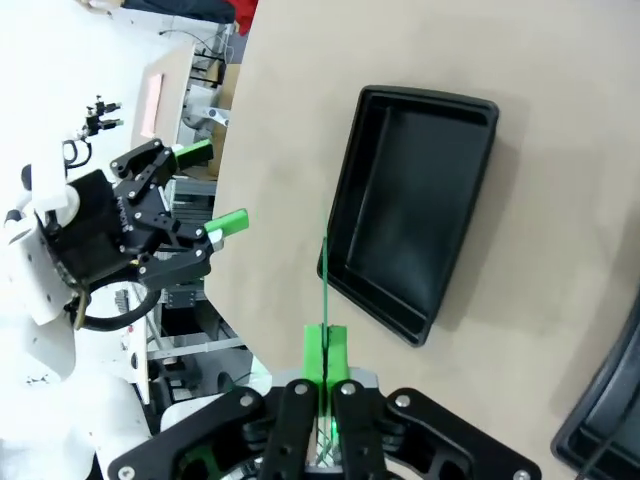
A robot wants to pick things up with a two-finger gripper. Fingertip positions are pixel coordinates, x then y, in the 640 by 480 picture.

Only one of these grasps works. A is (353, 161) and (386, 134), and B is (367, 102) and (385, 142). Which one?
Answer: B

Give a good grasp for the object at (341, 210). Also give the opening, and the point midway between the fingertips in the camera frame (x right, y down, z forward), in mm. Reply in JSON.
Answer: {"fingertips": [[434, 124], [448, 88]], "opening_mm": 34, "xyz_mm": [101, -120, 270]}

